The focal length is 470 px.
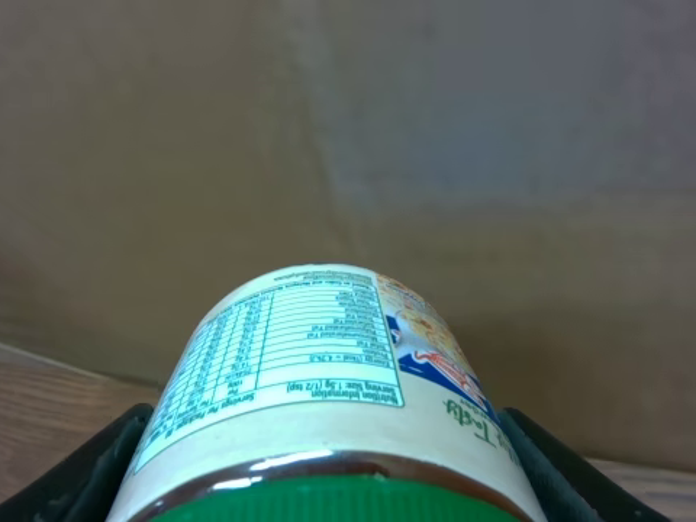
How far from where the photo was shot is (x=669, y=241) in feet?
0.49

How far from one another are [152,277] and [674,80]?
10.72 inches

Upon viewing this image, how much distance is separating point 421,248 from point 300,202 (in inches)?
2.20

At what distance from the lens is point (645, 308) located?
0.541ft

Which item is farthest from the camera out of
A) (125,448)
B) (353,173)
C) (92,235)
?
(92,235)

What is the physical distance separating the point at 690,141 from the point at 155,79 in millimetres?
200

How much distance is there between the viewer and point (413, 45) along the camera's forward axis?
0.15m

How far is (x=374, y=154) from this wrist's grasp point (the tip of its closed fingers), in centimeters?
11.1

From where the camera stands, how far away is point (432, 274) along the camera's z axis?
0.642 feet

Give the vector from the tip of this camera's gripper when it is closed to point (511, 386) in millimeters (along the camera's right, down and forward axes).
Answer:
(75, 22, 117)

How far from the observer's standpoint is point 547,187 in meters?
0.16

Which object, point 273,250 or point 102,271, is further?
point 102,271

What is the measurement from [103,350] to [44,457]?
0.10 m

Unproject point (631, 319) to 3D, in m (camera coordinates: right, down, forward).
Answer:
(0.102, 0.021, 0.170)

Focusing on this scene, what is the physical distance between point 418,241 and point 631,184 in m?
0.07

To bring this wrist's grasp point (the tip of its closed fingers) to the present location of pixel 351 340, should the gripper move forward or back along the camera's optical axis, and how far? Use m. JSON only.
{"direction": "back", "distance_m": 0.022}

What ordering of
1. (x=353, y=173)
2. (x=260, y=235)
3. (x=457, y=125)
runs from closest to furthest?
(x=457, y=125) < (x=353, y=173) < (x=260, y=235)

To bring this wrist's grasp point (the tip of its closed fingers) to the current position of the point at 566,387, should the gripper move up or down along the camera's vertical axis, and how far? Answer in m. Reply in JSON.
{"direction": "down", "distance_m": 0.019}

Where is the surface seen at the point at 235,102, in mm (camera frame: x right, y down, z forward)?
(-46, -65, 191)

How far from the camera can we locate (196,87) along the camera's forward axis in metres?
0.20

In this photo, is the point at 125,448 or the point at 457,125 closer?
the point at 125,448

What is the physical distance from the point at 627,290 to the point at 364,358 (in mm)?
134

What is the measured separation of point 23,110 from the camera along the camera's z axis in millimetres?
260

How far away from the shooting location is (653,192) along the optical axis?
144 millimetres

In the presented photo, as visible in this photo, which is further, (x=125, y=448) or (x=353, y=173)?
(x=353, y=173)

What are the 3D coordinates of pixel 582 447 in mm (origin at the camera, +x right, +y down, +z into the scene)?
(106, 84, 213)

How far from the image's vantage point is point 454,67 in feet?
0.49
